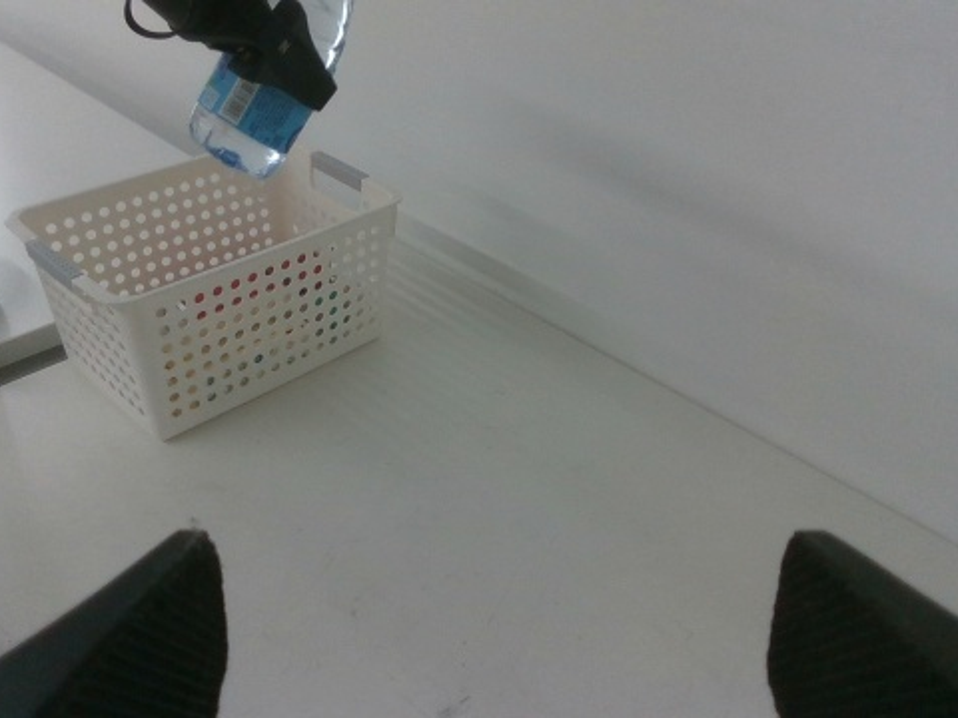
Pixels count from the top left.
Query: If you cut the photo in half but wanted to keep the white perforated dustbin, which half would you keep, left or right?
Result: left
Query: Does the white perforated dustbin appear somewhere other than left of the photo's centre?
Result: no
